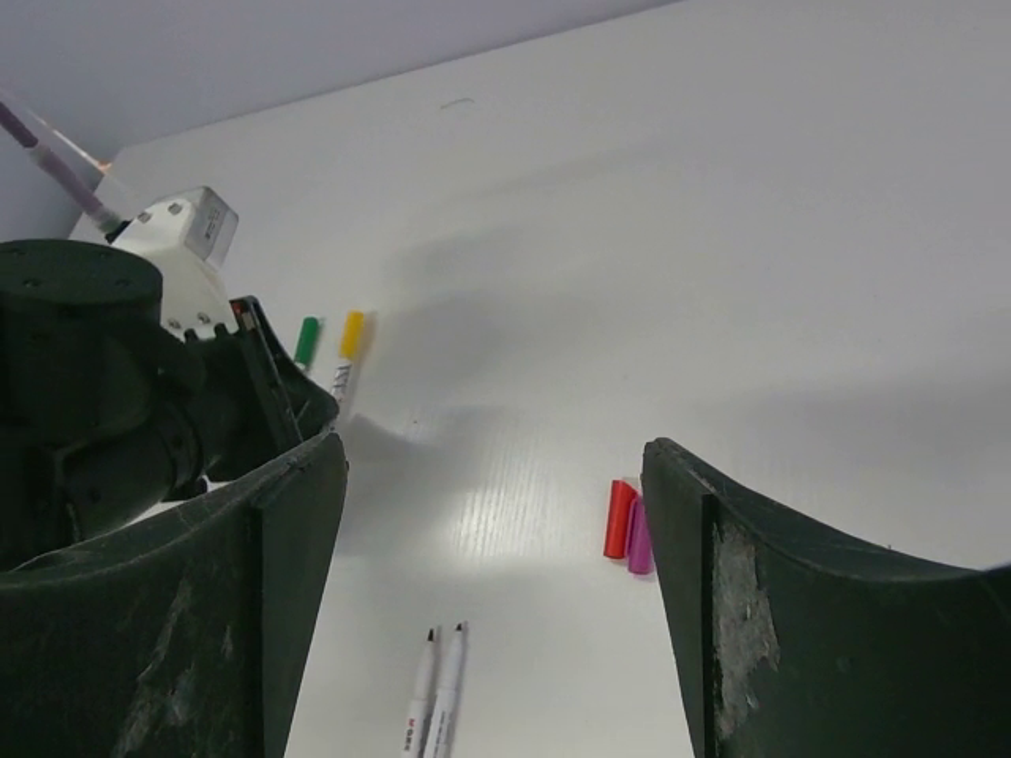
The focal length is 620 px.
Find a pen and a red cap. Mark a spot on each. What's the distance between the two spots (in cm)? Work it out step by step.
Pen: at (427, 670), depth ≈ 33.9 cm
Red cap: at (623, 493), depth ≈ 34.1 cm
Gap across the image ≈ 14.5 cm
Depth gap = 34.1 - 33.9 = 0.2 cm
Straight-line distance = √(gap across the image² + depth gap²) = √(14.5² + 0.2²) = 14.5 cm
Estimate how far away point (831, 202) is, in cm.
39.0
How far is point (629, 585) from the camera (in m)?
0.326
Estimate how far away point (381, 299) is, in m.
0.490
